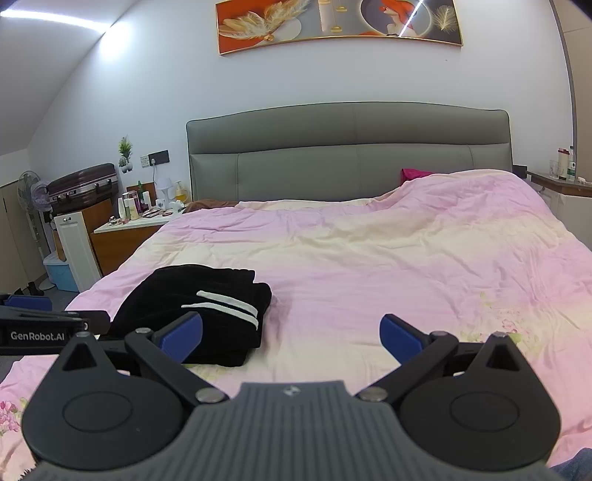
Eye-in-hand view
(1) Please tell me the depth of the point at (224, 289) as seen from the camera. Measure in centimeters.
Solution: 53 centimetres
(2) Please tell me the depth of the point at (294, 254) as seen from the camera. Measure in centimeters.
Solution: 78 centimetres
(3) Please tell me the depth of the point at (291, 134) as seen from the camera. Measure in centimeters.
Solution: 135 centimetres
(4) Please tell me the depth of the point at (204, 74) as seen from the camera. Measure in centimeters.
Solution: 139 centimetres
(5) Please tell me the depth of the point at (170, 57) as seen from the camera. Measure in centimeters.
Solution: 136 centimetres
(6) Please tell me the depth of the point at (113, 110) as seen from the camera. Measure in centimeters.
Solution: 153 centimetres
